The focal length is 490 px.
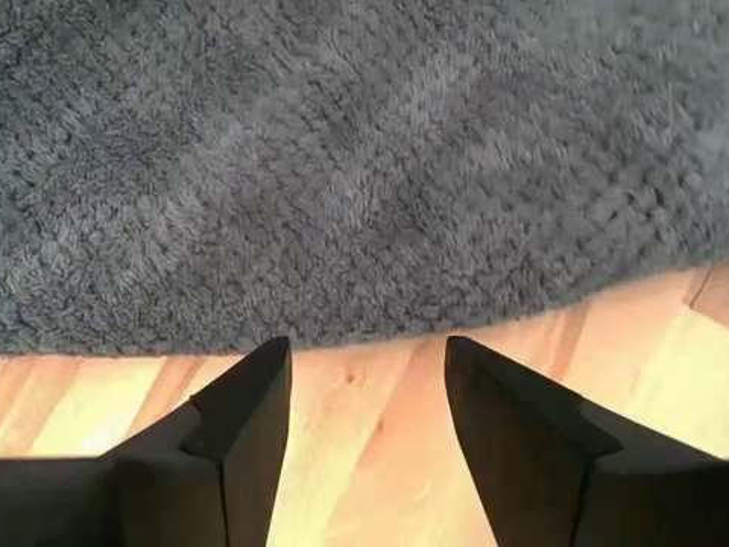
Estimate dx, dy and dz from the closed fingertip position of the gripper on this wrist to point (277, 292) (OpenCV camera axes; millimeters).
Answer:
(-36, -13, 76)

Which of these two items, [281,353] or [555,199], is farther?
[555,199]

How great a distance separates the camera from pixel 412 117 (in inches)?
7.54

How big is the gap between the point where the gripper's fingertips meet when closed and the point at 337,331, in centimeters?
7.9

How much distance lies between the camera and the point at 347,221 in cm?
18.8

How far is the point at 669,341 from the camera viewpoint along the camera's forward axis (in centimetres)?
21.8

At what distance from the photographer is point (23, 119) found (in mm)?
180

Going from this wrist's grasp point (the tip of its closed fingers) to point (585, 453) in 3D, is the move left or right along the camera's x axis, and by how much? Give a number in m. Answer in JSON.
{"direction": "right", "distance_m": 0.025}

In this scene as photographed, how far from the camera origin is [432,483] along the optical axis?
206mm

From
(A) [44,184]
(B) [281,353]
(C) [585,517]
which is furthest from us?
(A) [44,184]

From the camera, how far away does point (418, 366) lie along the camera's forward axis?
20.8 cm

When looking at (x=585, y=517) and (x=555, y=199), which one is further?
(x=555, y=199)

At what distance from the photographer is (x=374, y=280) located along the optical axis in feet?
0.619

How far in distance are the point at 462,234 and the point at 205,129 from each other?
10.7 centimetres

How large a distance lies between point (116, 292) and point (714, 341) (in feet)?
0.816

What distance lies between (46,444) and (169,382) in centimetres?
5.7

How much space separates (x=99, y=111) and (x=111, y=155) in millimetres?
18

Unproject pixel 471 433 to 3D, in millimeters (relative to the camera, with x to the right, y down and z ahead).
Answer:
(20, 30, 95)

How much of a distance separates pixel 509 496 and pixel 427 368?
5.02 inches

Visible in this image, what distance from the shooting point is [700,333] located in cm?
22.0

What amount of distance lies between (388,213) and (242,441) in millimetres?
136

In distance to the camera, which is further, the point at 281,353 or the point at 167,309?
the point at 167,309

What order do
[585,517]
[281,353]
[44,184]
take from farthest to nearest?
[44,184], [281,353], [585,517]

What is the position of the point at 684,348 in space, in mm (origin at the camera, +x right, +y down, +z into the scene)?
(136, 32, 219)

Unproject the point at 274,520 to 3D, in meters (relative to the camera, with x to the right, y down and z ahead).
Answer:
(-0.038, 0.102, 0.199)

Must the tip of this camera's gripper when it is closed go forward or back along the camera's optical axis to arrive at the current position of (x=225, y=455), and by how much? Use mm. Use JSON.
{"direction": "back", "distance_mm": 52}

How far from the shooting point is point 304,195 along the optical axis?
18.7cm
